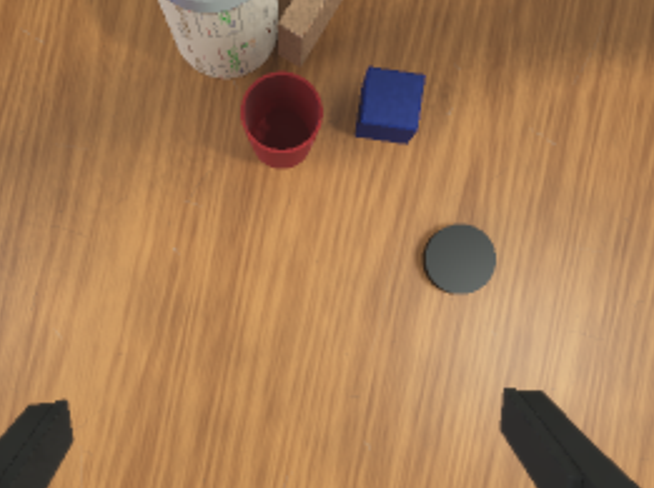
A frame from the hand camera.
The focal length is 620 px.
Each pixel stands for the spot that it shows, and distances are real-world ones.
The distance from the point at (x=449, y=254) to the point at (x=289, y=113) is 15.0 cm.
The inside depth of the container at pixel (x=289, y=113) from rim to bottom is 6.2 cm.
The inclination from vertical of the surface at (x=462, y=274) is 90 degrees.
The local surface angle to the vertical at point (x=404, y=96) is 90 degrees.
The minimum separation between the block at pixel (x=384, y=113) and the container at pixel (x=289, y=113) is 2.7 cm.
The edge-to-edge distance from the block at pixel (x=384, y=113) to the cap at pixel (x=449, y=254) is 6.5 cm.
